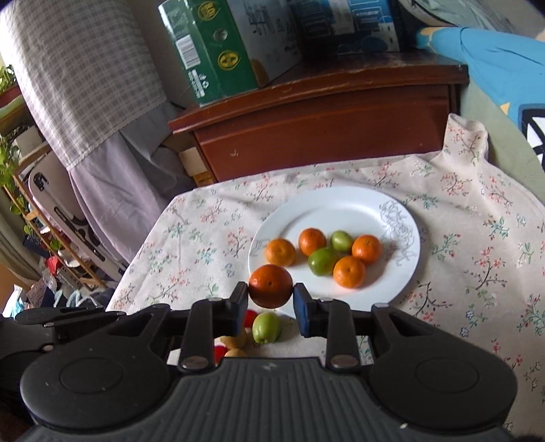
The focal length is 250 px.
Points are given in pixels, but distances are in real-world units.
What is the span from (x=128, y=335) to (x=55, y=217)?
2.847ft

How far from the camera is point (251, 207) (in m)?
0.406

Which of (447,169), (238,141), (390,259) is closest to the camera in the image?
(390,259)

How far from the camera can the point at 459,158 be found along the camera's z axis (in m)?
0.287

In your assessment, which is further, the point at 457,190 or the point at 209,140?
the point at 209,140

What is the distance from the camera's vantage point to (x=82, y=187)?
567 mm

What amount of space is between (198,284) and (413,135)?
0.389 metres

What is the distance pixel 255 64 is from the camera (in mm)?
308

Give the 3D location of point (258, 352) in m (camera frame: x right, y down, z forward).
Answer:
(-0.011, 0.122, 0.230)

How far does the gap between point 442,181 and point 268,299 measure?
12.71 inches

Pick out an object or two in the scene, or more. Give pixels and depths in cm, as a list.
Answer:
- green fruit [266,327]: 22.5 cm

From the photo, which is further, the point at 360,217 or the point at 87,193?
the point at 87,193

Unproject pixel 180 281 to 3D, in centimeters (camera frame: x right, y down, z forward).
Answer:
(-12.8, 7.4, 34.3)

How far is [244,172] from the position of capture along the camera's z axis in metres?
0.453

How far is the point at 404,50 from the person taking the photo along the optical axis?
366mm

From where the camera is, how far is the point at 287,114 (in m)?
0.356

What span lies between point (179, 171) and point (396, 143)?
520mm

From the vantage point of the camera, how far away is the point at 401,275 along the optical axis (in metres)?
0.226
